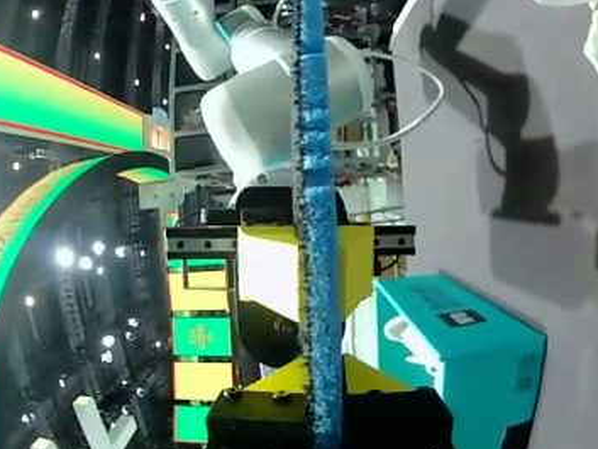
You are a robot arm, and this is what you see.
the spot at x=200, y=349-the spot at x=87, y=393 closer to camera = the spot at x=87, y=393
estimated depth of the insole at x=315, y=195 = 7.3 cm
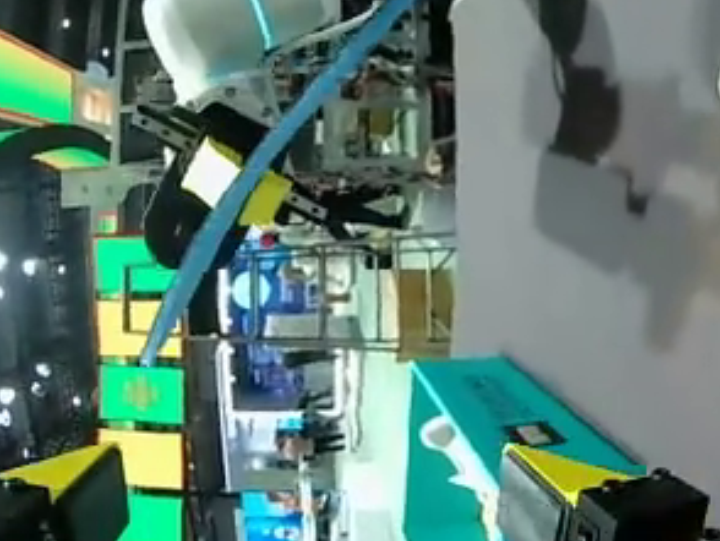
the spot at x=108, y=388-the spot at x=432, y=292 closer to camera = the spot at x=432, y=292
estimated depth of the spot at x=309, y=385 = 634.7 cm
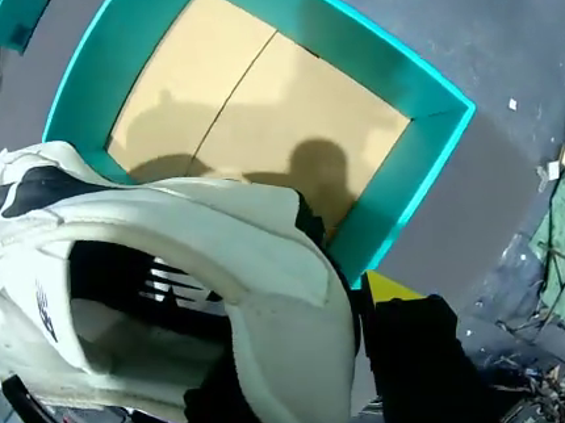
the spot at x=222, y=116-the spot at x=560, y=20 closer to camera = the spot at x=222, y=116
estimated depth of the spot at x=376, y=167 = 33.9 cm
